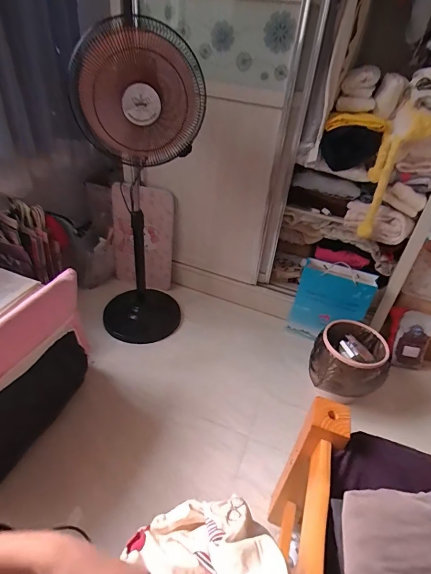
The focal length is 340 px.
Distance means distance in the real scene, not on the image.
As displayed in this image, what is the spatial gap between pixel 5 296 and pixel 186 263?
75.4 centimetres

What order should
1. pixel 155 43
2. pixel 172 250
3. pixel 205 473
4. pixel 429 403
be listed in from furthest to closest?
pixel 172 250 > pixel 429 403 > pixel 205 473 > pixel 155 43

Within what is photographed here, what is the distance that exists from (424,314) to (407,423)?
1.347ft

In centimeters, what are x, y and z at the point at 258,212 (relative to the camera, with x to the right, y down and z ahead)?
(17.9, -30.8, 141.6)

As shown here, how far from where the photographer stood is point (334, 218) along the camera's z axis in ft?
4.363

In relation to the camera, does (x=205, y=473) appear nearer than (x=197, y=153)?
Yes

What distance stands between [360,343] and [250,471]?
22.52 inches

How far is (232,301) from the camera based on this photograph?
1595 mm

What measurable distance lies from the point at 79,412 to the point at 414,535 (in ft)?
3.232

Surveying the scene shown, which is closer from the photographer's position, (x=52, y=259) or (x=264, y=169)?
(x=264, y=169)

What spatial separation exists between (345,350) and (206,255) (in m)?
0.738

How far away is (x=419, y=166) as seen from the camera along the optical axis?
1.118 m

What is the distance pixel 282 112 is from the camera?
43.43 inches

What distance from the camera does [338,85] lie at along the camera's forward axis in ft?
3.578

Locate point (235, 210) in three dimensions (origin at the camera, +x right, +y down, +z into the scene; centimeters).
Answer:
(8.3, -32.1, 142.8)

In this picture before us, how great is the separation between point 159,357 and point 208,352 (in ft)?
0.694

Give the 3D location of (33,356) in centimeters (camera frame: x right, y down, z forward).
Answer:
(-45.4, 17.5, 85.2)

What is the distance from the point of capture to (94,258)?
160.1 cm

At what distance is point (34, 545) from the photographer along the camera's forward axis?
0.281 meters

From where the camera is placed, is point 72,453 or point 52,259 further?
point 52,259

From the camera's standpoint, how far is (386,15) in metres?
1.150

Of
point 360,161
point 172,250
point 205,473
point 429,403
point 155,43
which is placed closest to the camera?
point 155,43

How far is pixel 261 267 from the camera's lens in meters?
1.526
